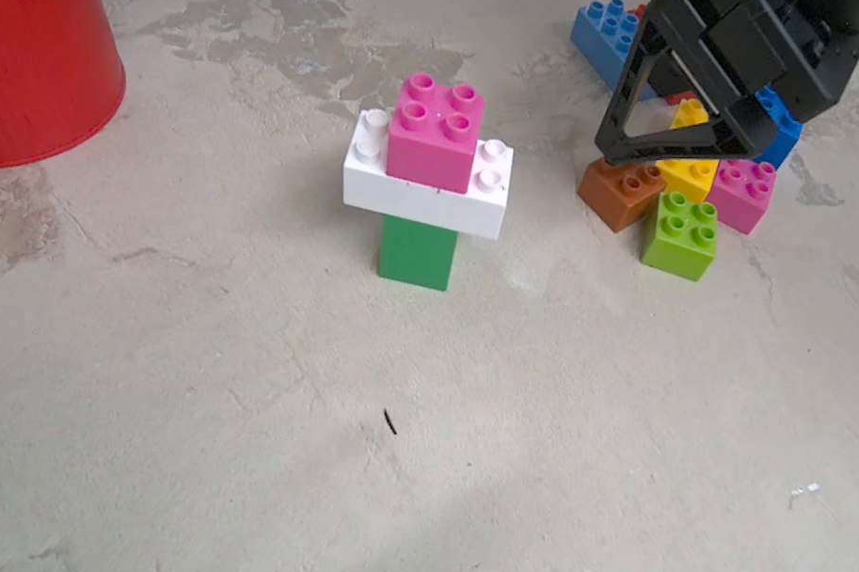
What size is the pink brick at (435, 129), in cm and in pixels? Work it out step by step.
Real size ≈ 3.6 cm
Opposite edges: (423, 183), (445, 87)
Size in pixels = √((445 − 423)² + (183 − 87)²) = 98 px
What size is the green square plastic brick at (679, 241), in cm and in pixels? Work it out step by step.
Real size ≈ 3.7 cm
Opposite edges: (669, 272), (694, 201)
Size in pixels = √((694 − 669)² + (272 − 201)²) = 75 px
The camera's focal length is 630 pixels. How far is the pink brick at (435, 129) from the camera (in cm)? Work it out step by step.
Depth = focal length × real size / size in pixels = 630 × 3.6 / 98 = 23.1 cm
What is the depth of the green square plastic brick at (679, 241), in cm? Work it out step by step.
Depth = focal length × real size / size in pixels = 630 × 3.7 / 75 = 31.1 cm
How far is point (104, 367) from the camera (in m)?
0.24
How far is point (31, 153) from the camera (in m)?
0.28
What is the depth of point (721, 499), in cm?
26.6
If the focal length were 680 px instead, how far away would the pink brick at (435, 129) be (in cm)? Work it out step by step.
Depth = focal length × real size / size in pixels = 680 × 3.6 / 98 = 25.0 cm
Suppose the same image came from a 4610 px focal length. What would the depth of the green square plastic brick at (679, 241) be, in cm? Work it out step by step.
Depth = focal length × real size / size in pixels = 4610 × 3.7 / 75 = 227.4 cm
